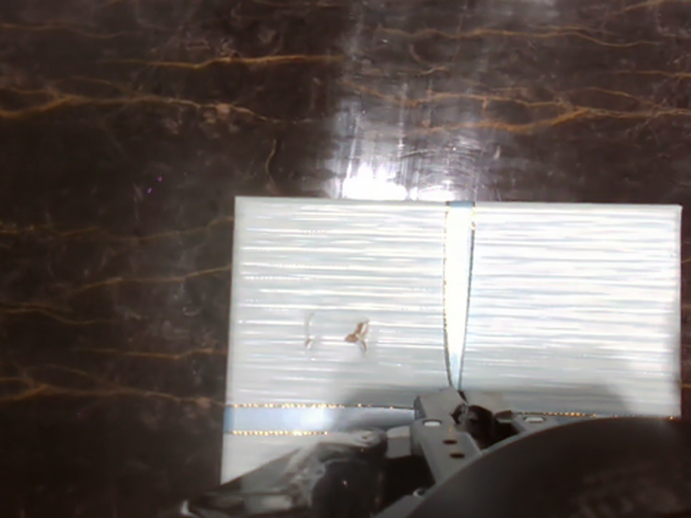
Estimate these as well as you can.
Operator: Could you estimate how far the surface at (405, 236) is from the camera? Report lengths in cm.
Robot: 29.2 cm
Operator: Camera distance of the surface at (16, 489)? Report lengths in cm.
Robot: 32.1 cm
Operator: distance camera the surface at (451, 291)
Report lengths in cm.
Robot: 28.5 cm
